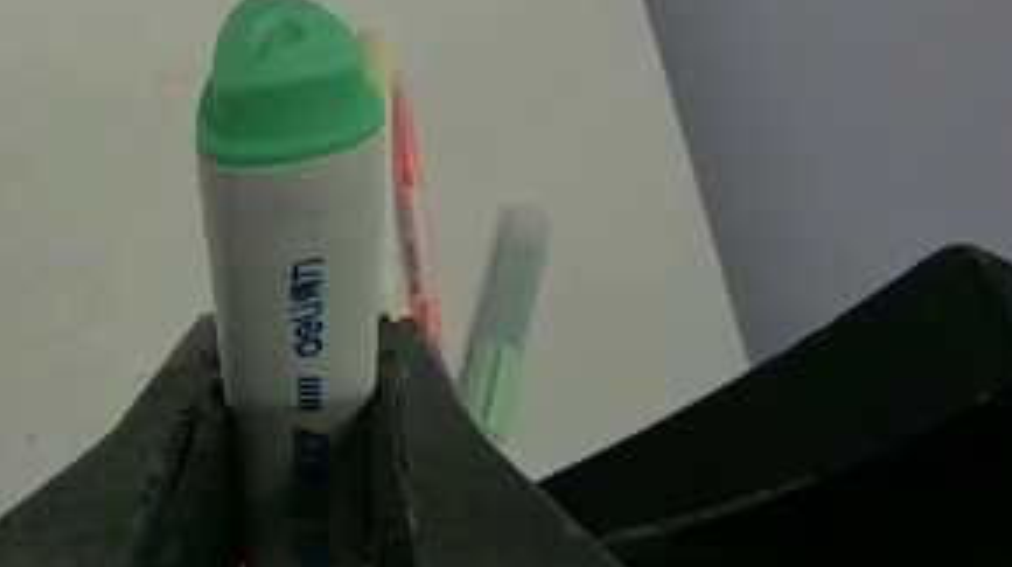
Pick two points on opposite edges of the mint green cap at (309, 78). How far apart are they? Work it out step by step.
Physical span ≈ 1.2 cm
Opposite edges: (211, 78), (365, 78)
Span in pixels = 365 - 211 = 154 px
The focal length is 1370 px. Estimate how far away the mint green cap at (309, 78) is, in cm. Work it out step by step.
Distance = focal length × physical span / span in pixels = 1370 × 1.2 / 154 = 10.7 cm
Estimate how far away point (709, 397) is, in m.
0.174
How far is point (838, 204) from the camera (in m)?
0.782
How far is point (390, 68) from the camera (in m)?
0.597
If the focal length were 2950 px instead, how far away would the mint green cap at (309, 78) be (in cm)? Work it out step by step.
Distance = focal length × physical span / span in pixels = 2950 × 1.2 / 154 = 23.0 cm
